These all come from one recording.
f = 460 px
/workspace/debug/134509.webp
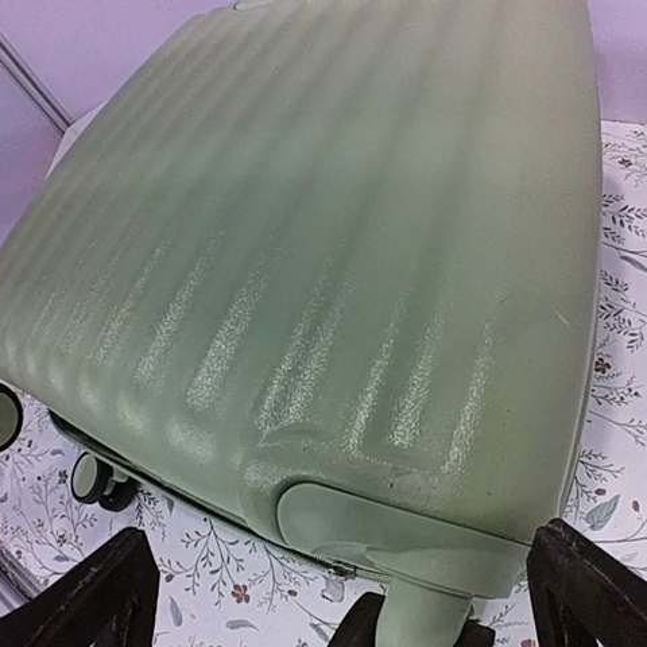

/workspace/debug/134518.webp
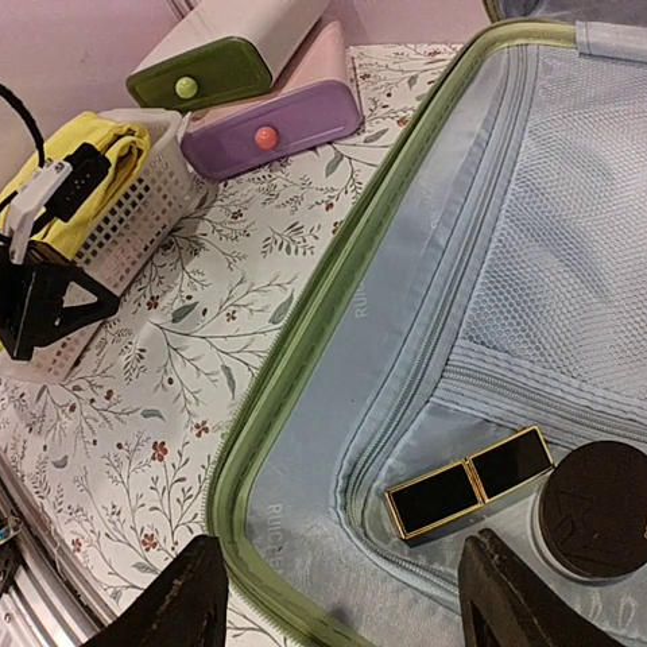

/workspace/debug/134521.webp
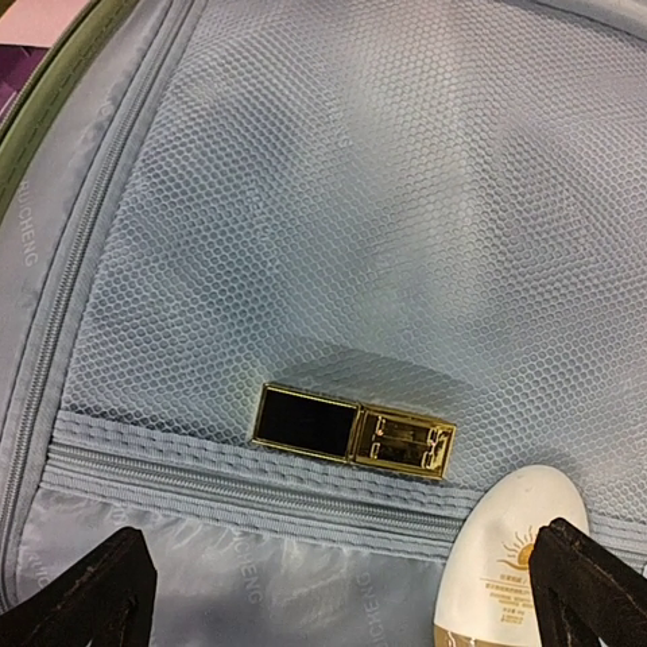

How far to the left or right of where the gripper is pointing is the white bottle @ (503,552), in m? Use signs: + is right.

0.064

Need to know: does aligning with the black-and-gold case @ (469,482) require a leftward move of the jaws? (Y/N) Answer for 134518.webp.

N

